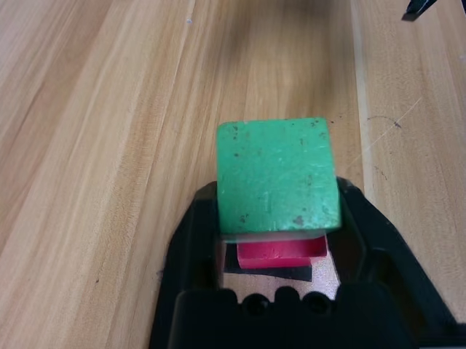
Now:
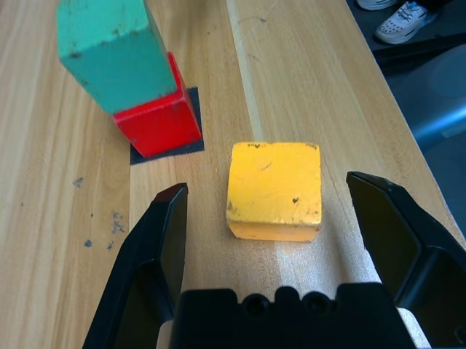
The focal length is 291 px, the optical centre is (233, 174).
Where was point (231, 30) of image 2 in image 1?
[359, 128]
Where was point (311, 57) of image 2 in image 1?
[448, 192]
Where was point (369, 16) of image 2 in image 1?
hidden
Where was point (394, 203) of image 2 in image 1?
on the gripper
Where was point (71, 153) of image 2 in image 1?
[158, 233]
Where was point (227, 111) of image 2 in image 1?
hidden
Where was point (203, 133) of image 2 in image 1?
hidden
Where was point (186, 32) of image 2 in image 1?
[307, 114]
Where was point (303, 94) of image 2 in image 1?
[433, 240]
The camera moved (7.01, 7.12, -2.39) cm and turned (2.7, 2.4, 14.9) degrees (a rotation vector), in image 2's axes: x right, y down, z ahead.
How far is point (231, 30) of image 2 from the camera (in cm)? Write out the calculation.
Match in image 1: (359, 128)
Lens distortion: small
Without the rotation = (359, 128) rotated by (-2.7, -2.4, -14.9) degrees = (330, 114)
Parallax in x = 330 - 231 = 99 px
Pixels from centre = 330 - 233 = 97 px
Depth = (focal length * move right - pixels from centre * move ahead) / parallax = (291 * 7.01 - 97 * (-2.39)) / 99 = (2039.91 - (-231.83)) / 99 = 2271.74 / 99 = 22.9 cm
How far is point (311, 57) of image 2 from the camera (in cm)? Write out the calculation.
Match in image 1: (448, 192)
Lens distortion: small
Without the rotation = (448, 192) rotated by (-2.7, -2.4, -14.9) degrees = (429, 152)
Parallax in x = 429 - 311 = 118 px
Pixels from centre = 429 - 233 = 196 px
Depth = (focal length * move right - pixels from centre * move ahead) / parallax = (291 * 7.01 - 196 * (-2.39)) / 118 = (2039.91 - (-468.44)) / 118 = 2508.35 / 118 = 21.3 cm
